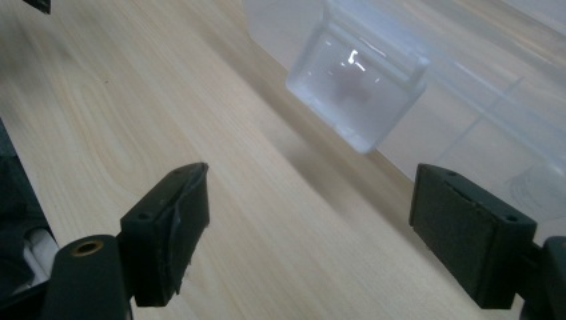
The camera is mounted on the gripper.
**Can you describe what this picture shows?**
A black two-fingered gripper is held over a light wood-grain surface, facing a clear plastic container with a translucent tab on its side.

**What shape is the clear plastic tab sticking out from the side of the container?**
Roughly rectangular with rounded corners

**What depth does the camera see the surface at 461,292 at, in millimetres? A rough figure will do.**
176 millimetres or so.

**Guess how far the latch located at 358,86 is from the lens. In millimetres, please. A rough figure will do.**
Around 159 millimetres.

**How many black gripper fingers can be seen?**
There are two black gripper fingers.

